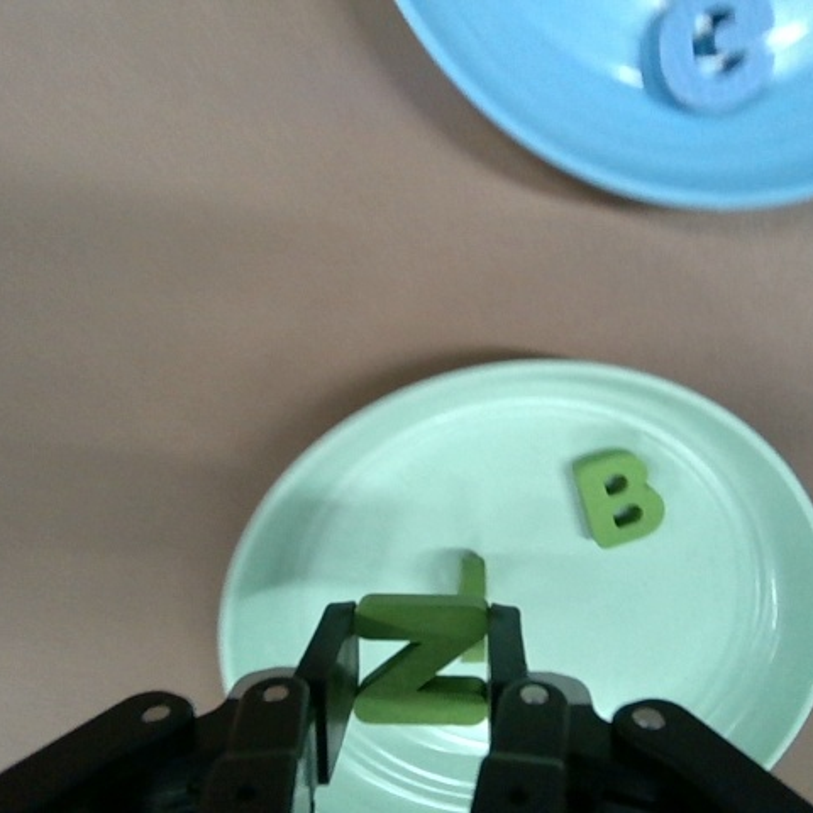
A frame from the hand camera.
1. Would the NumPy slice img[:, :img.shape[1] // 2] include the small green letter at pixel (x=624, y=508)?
No.
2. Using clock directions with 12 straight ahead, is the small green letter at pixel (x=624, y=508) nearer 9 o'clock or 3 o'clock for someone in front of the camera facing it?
9 o'clock.
